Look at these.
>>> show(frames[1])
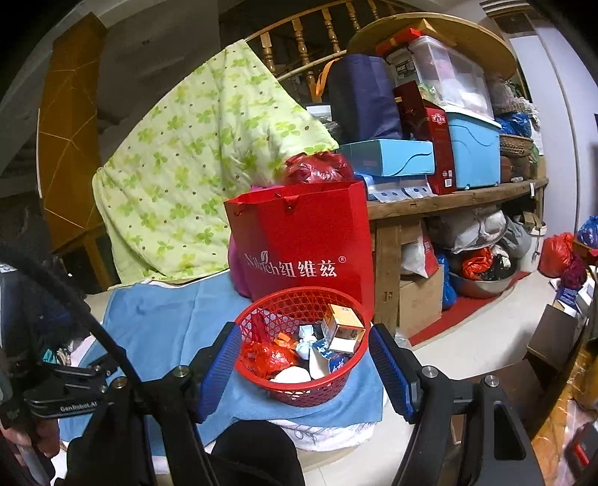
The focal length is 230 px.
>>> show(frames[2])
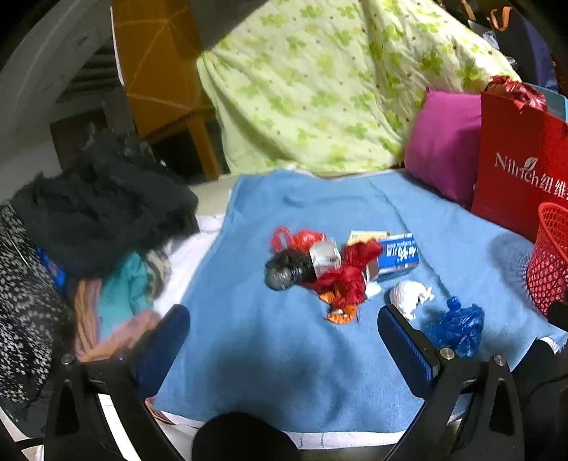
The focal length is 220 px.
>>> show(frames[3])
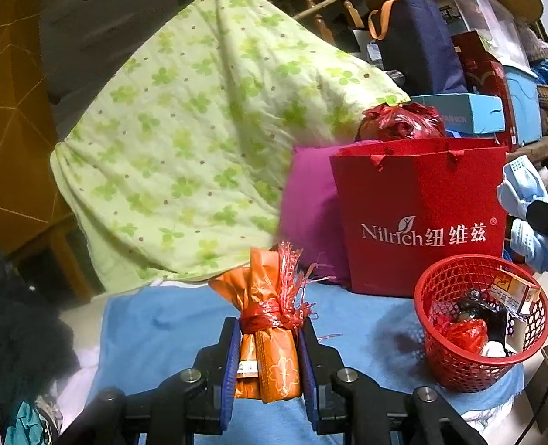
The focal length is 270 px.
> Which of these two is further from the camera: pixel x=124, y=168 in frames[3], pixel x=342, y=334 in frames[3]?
pixel x=124, y=168 in frames[3]
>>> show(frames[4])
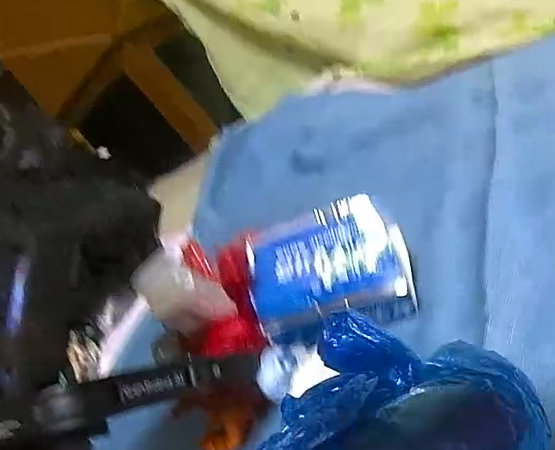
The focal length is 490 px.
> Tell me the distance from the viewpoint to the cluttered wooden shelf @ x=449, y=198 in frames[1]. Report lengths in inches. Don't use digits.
twenty-five inches
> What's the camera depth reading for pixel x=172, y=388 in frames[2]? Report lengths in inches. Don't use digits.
eleven inches
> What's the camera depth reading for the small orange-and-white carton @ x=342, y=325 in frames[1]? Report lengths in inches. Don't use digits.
thirteen inches
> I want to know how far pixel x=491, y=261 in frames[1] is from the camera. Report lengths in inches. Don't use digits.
thirty-five inches
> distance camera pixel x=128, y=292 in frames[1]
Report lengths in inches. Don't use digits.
thirty-two inches
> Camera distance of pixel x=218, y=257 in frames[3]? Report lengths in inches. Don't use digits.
forty inches
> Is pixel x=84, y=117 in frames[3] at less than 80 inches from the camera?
yes
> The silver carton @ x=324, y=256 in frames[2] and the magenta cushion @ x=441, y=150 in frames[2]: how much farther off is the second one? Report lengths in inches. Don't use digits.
six inches
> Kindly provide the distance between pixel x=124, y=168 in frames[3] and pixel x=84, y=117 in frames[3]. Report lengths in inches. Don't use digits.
fourteen inches
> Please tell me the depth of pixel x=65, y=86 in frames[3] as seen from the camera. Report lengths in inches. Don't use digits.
ninety-five inches
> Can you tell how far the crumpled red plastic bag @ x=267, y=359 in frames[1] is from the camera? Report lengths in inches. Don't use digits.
thirteen inches
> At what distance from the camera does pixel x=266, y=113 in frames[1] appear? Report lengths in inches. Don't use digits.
thirty-two inches
